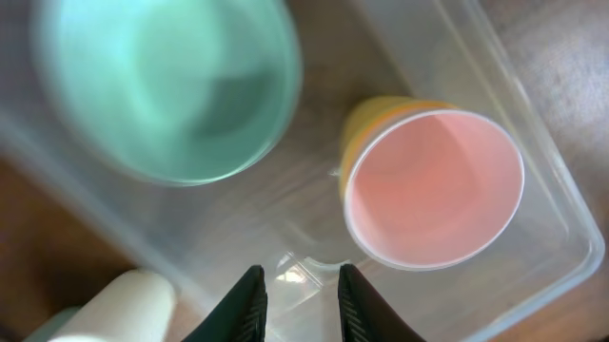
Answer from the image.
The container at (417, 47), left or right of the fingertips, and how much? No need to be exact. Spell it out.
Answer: seventy-nine millimetres to the right
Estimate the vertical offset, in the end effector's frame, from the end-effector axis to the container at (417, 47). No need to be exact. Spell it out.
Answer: fifty-five millimetres up
